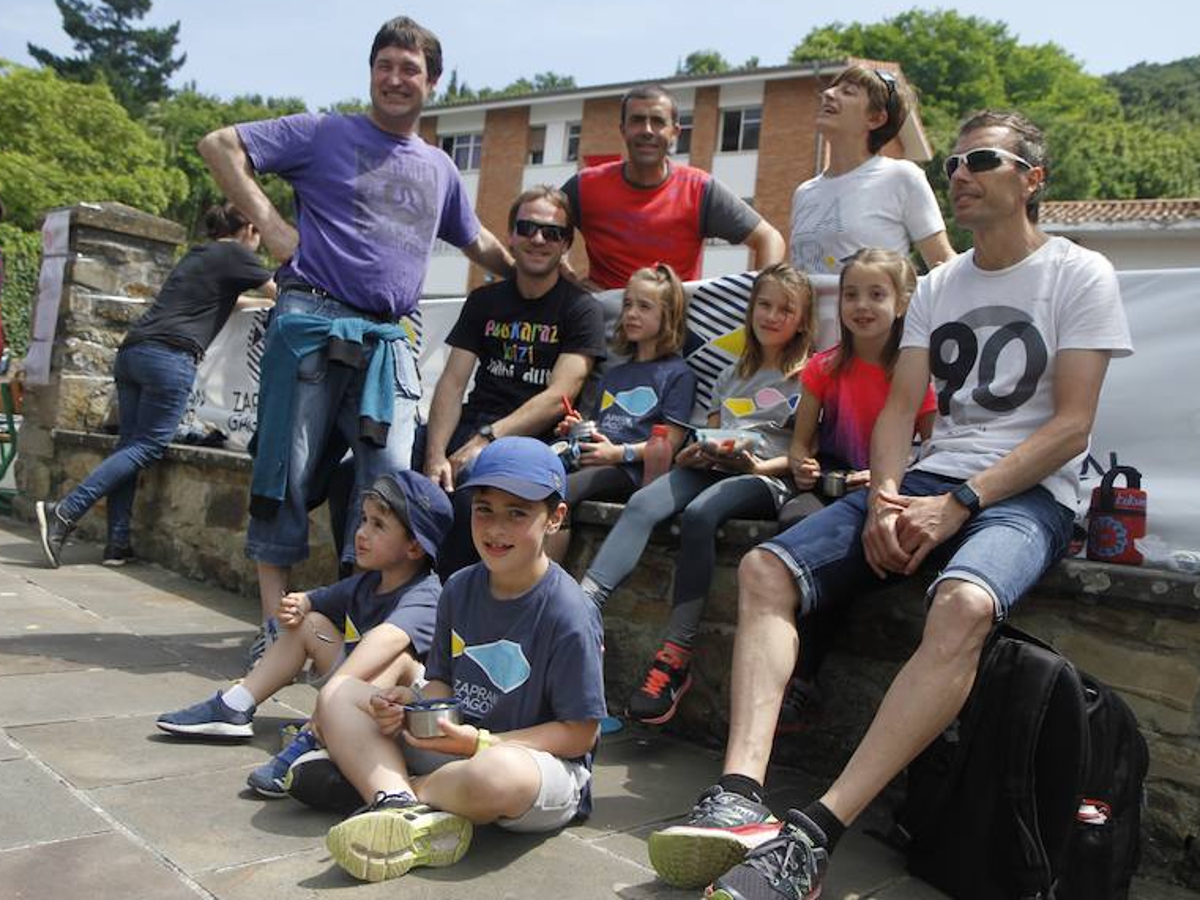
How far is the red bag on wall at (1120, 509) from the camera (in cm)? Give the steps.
Opposite edges: (1118, 464), (1113, 564)
Physical size ≈ 28.9 cm
Size in the image = sqrt((1118 - 1113)^2 + (564 - 464)^2) = 100 px
Focal length ≈ 1060 px
Distance from the camera = focal length * physical size / size in the image = 1060 * 28.9 / 100 = 306.3 cm
